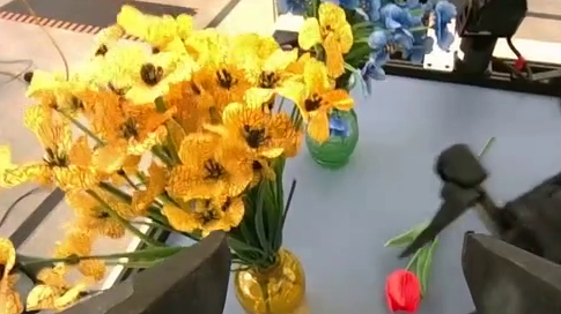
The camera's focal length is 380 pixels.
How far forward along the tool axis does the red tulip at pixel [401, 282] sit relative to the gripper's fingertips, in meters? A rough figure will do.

Around 0.23 meters to go.

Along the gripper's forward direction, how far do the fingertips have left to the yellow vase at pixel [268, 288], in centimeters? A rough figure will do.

17 centimeters forward.

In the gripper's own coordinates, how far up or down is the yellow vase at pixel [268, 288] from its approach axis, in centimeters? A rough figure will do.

The gripper should go 13 centimeters down.

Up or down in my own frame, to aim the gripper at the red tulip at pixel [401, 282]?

Shift down.

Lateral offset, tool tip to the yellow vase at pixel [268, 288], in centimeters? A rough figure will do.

Should be 5 centimeters left.

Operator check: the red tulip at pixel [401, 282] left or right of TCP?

Easy: right.

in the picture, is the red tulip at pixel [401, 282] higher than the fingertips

No.

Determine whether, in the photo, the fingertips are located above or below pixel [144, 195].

In the photo, the fingertips are below pixel [144, 195].

